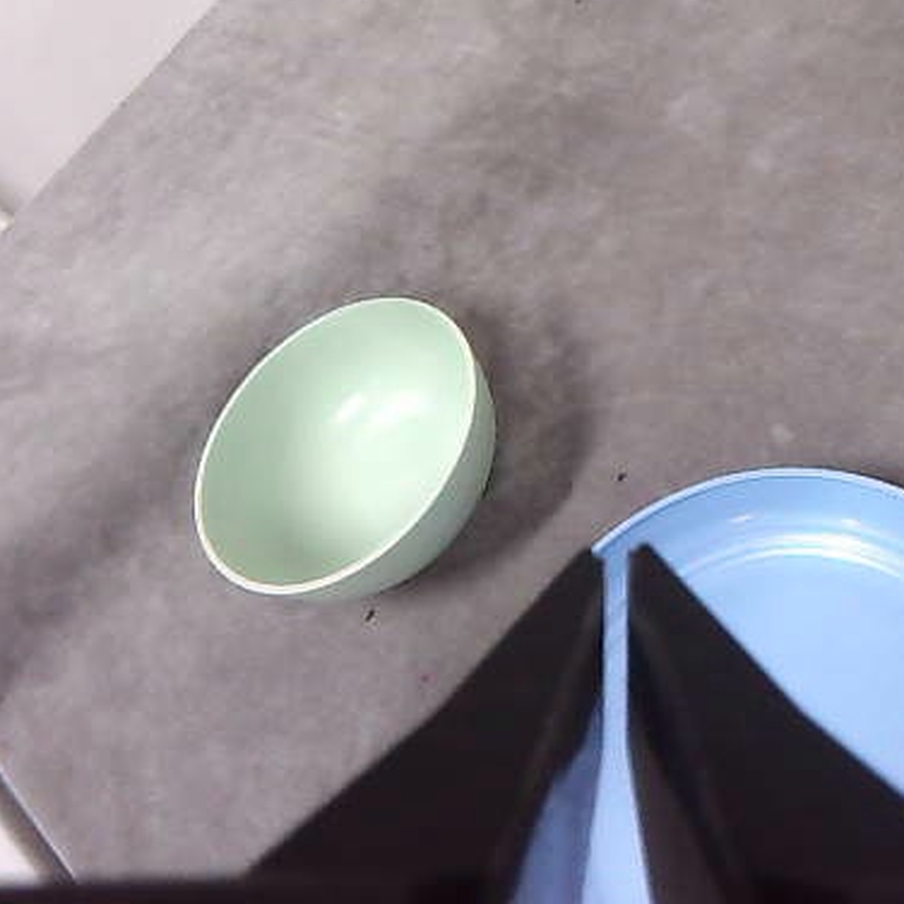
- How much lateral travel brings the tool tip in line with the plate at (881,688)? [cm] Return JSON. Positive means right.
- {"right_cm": 8.7}
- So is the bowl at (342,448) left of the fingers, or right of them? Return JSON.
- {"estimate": "left"}
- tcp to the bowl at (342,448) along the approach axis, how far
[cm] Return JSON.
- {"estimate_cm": 34.8}
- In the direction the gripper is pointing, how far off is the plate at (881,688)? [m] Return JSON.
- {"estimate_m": 0.183}
